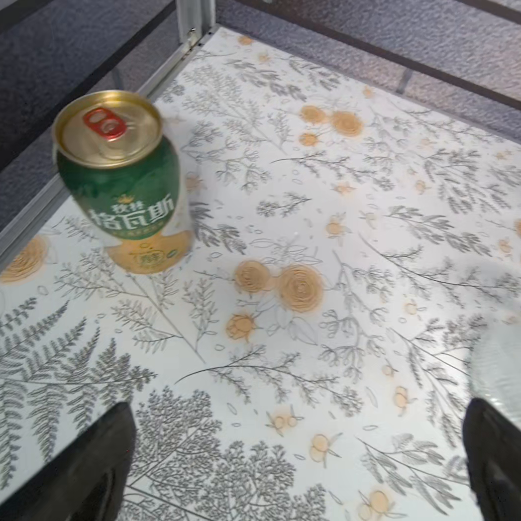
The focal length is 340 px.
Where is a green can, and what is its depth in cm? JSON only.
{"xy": [116, 156], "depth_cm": 17.3}
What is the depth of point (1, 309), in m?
0.230
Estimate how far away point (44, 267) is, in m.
0.248
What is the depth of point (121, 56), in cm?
37.4
